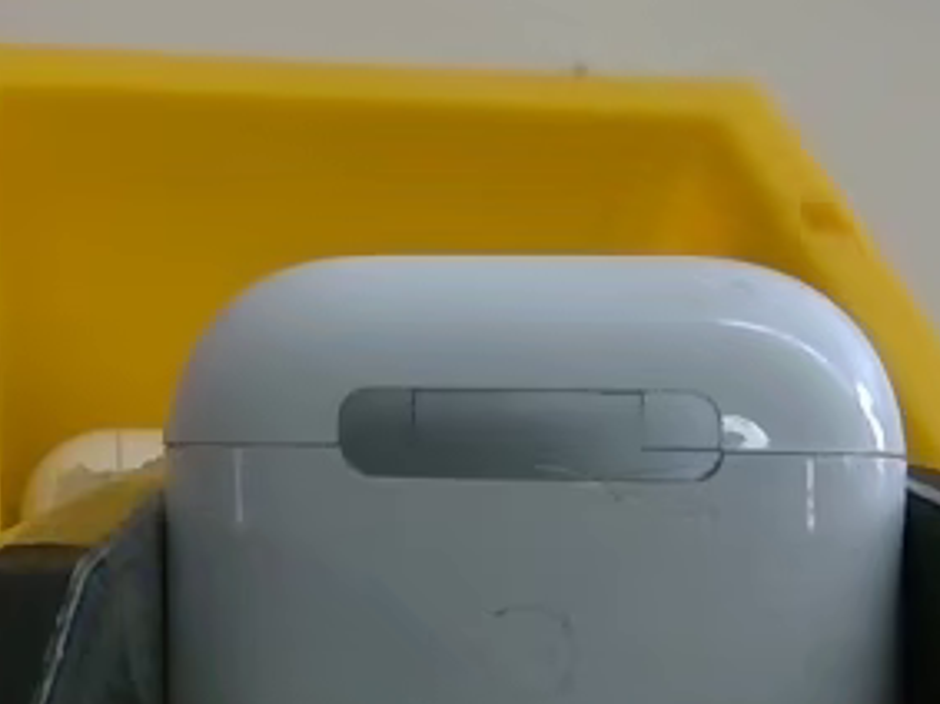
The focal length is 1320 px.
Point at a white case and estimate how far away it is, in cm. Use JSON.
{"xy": [529, 576], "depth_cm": 8.5}
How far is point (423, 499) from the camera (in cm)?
8.7
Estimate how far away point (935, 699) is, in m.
0.084
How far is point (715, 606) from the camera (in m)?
0.084
